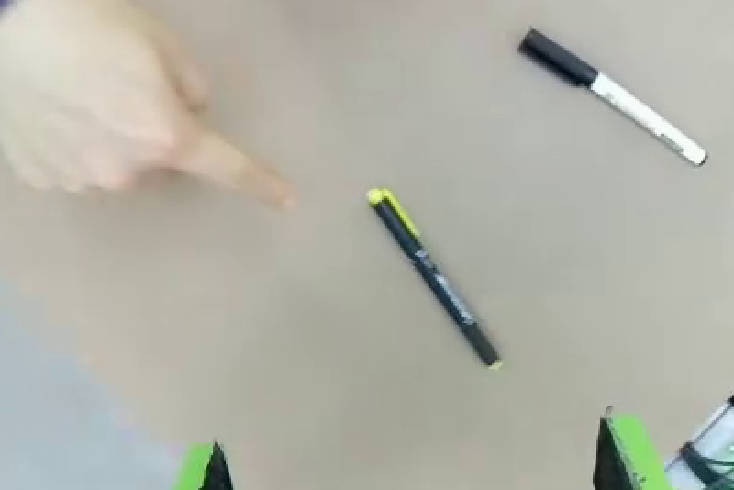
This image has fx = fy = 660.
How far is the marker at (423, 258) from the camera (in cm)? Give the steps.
Physical span ~ 13.5 cm
Endpoints: (374, 189), (499, 366)
Apparent span = sqrt((499 - 374)**2 + (366 - 189)**2) = 217 px
Depth = focal length * physical span / apparent span = 660 * 13.5 / 217 = 41.1 cm
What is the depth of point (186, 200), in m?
0.416
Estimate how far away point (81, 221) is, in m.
0.424
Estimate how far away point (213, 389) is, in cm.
43.3
